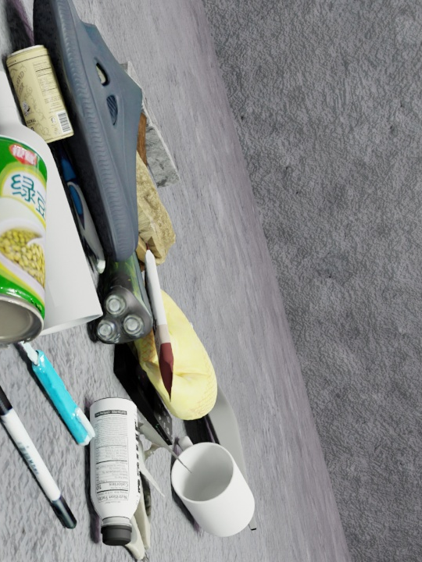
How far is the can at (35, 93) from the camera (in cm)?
62.6
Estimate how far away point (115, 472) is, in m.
0.567
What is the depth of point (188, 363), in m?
0.763
